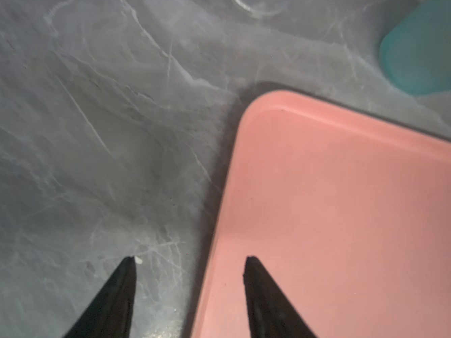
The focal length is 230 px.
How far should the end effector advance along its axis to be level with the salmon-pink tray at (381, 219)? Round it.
about 6 cm
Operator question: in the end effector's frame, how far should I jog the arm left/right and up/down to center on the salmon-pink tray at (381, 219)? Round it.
right by 14 cm / down by 4 cm
